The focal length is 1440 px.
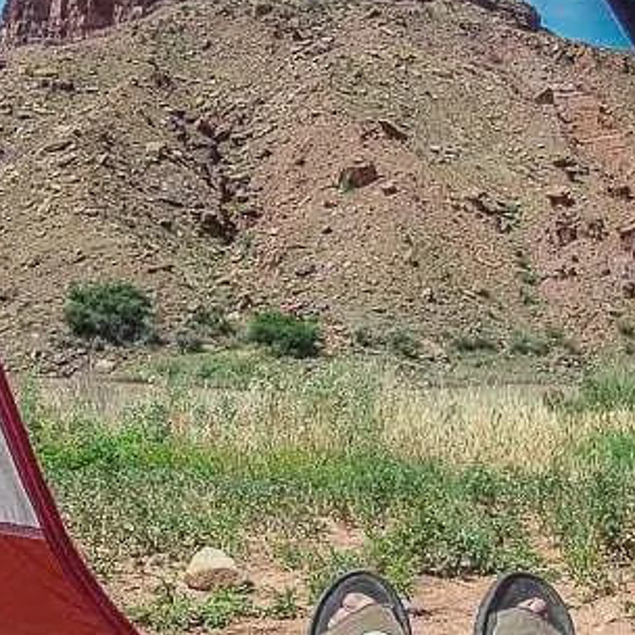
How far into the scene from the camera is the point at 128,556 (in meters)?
5.62

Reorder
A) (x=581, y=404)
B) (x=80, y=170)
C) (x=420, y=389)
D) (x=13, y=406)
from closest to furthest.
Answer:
(x=13, y=406) < (x=581, y=404) < (x=420, y=389) < (x=80, y=170)

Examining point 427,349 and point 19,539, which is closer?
point 19,539

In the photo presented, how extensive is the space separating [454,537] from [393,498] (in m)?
1.07

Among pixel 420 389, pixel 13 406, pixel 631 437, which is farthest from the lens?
pixel 420 389

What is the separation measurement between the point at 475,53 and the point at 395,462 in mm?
29989

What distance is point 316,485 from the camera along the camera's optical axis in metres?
7.19

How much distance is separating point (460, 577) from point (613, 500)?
124 cm

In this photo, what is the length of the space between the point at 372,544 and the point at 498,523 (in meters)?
0.62

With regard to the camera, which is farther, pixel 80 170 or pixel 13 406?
pixel 80 170

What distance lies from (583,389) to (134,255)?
52.4 ft

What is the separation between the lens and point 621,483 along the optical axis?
667cm

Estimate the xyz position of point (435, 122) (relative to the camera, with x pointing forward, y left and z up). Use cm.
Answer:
(3599, -295, 487)

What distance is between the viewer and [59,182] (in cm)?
3463

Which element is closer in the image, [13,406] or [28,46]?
[13,406]

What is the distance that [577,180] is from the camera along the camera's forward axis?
1432 inches

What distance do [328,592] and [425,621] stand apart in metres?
1.43

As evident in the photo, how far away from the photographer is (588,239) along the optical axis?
3478 cm

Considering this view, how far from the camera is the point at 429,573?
5.16 meters

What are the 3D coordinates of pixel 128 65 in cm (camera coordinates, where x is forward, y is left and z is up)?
(3886, 498, 666)

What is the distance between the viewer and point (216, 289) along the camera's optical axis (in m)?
33.8

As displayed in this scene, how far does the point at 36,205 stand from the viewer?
34375mm

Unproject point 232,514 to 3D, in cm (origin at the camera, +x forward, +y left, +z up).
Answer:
(622, 36, -85)
